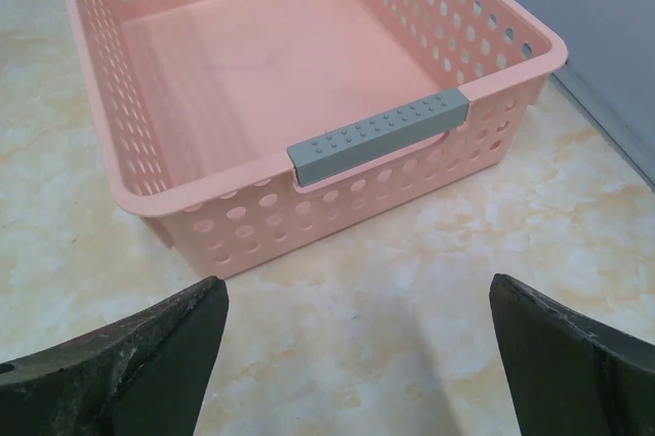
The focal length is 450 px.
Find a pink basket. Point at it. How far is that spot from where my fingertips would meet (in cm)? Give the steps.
Where the fingertips would meet: pixel (358, 285), depth ≈ 14.9 cm
Pink basket: pixel (238, 64), depth ≈ 33.8 cm
Ahead = object depth − fingertip depth = 33.8 − 14.9 = 18.9 cm
Right of the fingertips ≈ -9.7 cm
Down from the fingertips ≈ -14.2 cm
Total distance = √(ahead² + right² + down²) = √(18.9² + (-9.7)² + (-14.2)²) = 25.6 cm
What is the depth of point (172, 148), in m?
0.289
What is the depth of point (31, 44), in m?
0.351
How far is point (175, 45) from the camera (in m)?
0.352
